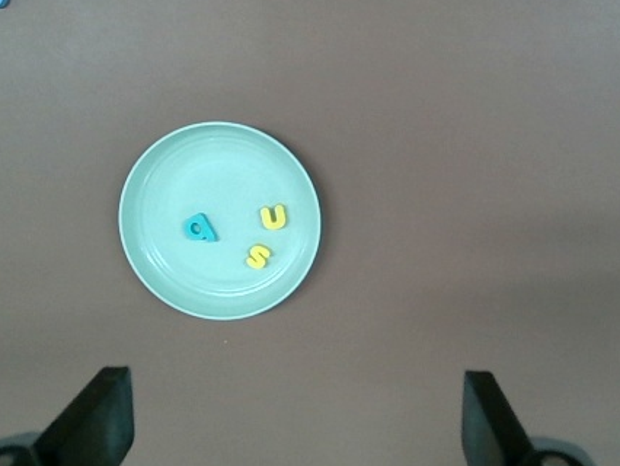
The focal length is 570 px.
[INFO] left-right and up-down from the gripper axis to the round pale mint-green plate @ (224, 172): 10.1 centimetres to the left, 1.9 centimetres up
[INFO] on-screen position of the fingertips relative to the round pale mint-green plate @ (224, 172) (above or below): below
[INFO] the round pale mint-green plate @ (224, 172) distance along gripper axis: 40.6 centimetres
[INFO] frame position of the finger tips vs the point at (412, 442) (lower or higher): higher
